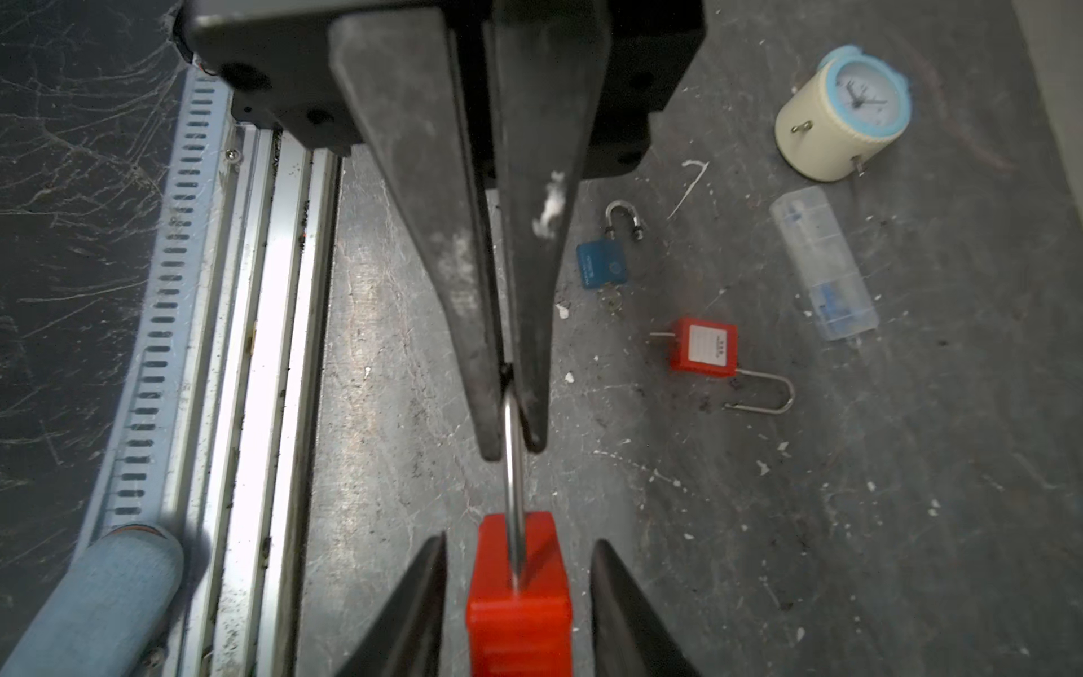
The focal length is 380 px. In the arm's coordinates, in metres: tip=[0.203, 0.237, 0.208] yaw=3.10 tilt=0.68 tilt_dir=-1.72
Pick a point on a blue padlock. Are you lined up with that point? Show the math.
Blue padlock: at (604, 266)
Going straight down, the gripper lands at: (512, 554)
Gap right in the picture ≈ 0.092 m
Gap up in the picture ≈ 0.148 m
Picture right, in the arm's axes = (cos(yaw), sin(yaw)) = (cos(3.10), sin(3.10)) = (-0.999, 0.042)
Picture up, in the arm's axes = (-sin(yaw), cos(yaw)) = (-0.042, -0.999)
Move = gap right × picture right + gap up × picture up = 0.092 × (-0.999, 0.042) + 0.148 × (-0.042, -0.999) = (-0.098, -0.144) m
Target = tip + move = (0.203, 0.237) + (-0.098, -0.144) = (0.105, 0.093) m
Length of the move = √((-0.098)² + (-0.144)²) = 0.174 m
Lined up (within 0.02 m)? 0.174 ≥ 0.02, so no
